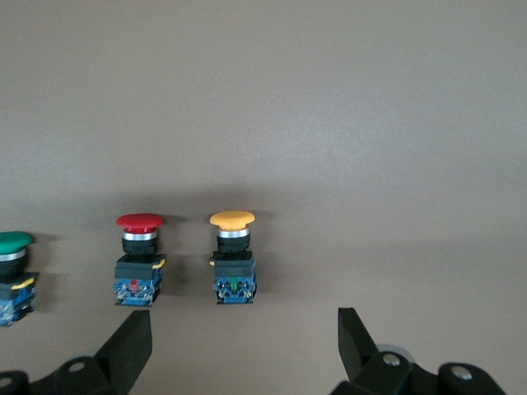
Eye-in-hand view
What is the current distance between the fingertips and the yellow button at pixel (233, 259), in cm?
Answer:
11.3
